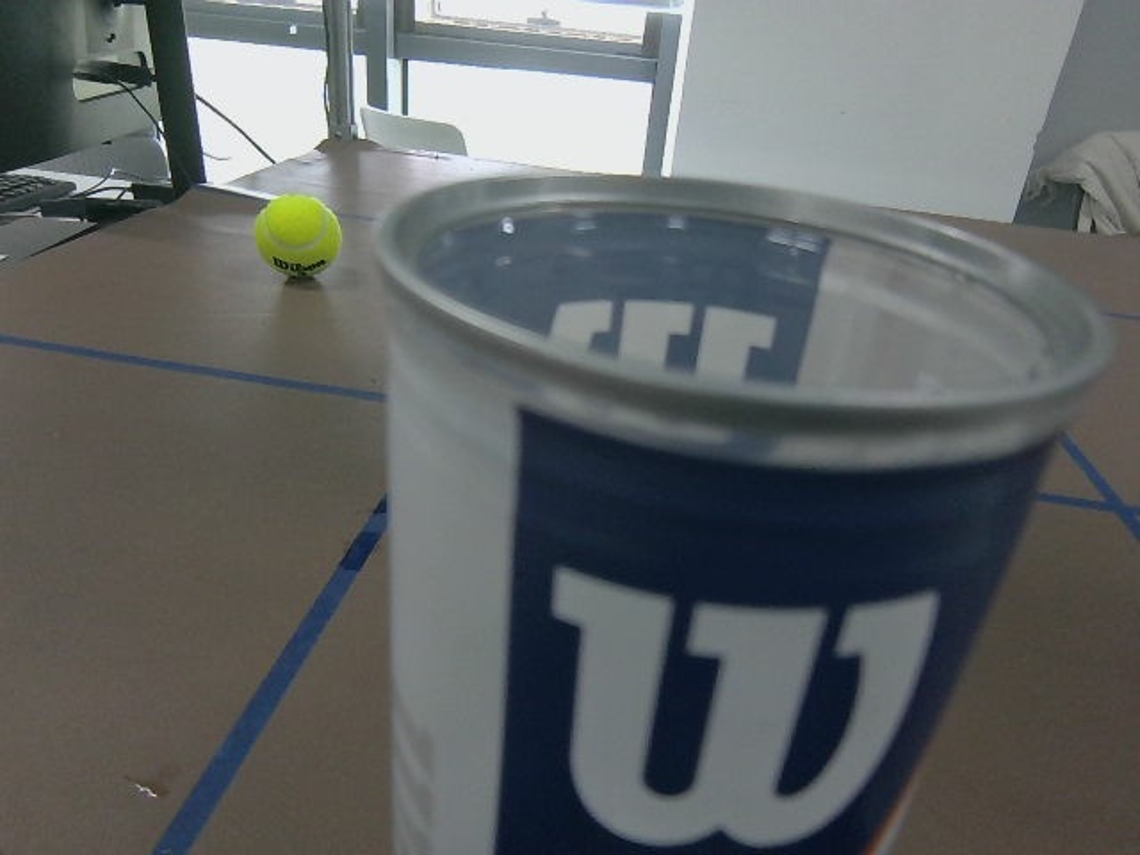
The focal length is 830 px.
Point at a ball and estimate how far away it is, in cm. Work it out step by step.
Pixel: (294, 227)
Edge pixels: (255, 236), (341, 236)
Size in pixels = 341 - 255 = 86 px
Physical size ≈ 6.7 cm
Distance = focal length * physical size / size in pixels = 830 * 6.7 / 86 = 64.7 cm
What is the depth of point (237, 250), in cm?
74.2
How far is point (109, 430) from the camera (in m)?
0.454
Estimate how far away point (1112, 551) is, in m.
0.442
